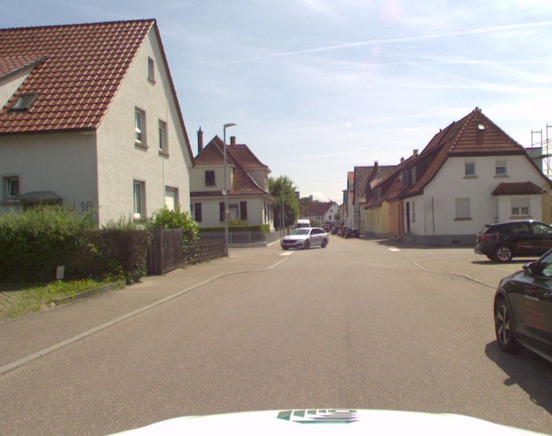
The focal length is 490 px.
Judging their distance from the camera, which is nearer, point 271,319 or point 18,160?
point 271,319

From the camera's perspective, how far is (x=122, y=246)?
12.9 m

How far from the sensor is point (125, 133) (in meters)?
17.4

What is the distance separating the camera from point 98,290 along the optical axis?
36.8 ft

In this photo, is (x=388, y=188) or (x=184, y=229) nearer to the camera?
(x=184, y=229)

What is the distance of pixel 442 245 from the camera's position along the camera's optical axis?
3234 cm

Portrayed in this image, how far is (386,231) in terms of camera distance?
2085 inches

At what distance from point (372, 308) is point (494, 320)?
10.1 ft

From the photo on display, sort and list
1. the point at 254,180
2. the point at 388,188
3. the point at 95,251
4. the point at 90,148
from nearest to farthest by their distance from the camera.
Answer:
the point at 95,251 < the point at 90,148 < the point at 254,180 < the point at 388,188

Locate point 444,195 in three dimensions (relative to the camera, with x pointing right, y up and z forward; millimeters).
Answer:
(11605, 1535, 32713)

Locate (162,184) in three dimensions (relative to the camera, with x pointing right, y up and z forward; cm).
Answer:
(-461, 134, 2068)

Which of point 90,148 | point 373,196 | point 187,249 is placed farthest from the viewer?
point 373,196

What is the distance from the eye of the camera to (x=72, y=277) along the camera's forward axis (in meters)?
12.8

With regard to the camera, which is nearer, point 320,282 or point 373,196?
point 320,282

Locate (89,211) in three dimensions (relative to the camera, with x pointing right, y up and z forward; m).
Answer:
(-4.87, 0.16, 13.29)

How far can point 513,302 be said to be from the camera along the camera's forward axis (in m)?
5.33

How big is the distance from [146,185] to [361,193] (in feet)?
201

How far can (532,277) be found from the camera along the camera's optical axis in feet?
16.7

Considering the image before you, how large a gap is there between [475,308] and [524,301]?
3878 mm

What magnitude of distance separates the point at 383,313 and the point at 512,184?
2785cm

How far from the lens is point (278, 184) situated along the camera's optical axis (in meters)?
64.8

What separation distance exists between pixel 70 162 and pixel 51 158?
2.00 feet

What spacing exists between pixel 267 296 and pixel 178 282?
11.9ft
